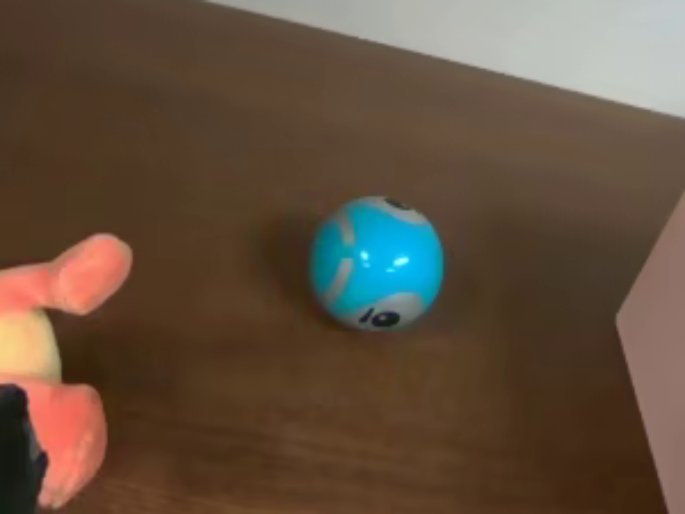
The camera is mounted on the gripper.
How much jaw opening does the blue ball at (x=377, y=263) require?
The blue ball at (x=377, y=263): about 0.057 meters.

